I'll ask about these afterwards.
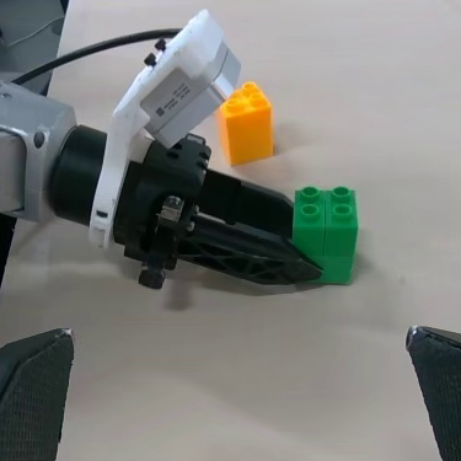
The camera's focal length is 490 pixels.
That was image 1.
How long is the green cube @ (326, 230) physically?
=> Approximately 4.6 centimetres.
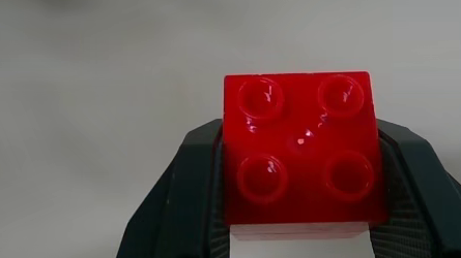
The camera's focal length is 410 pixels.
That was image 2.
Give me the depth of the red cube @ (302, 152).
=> 7.9 centimetres from the camera.
